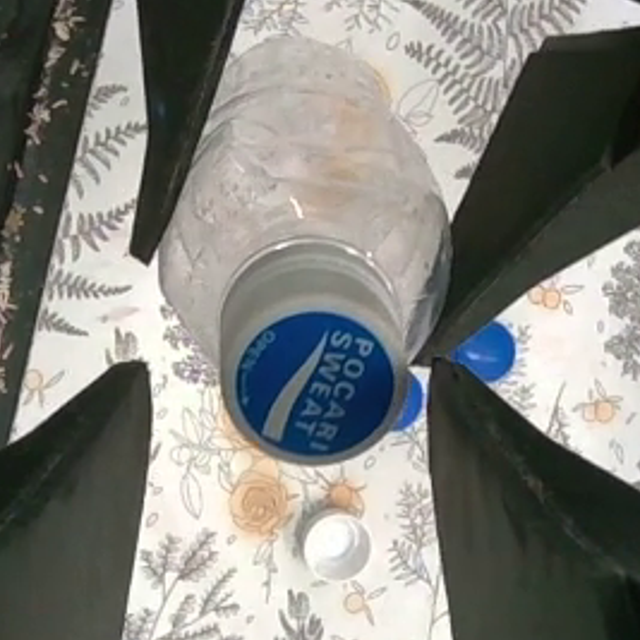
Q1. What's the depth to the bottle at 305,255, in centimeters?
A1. That's 16.2 centimeters.

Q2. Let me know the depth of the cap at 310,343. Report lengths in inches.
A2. Somewhere near 5.7 inches.

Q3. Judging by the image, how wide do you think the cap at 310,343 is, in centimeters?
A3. 2.8 centimeters wide.

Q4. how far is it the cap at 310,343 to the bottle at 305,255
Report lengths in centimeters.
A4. Approximately 2.3 centimeters.

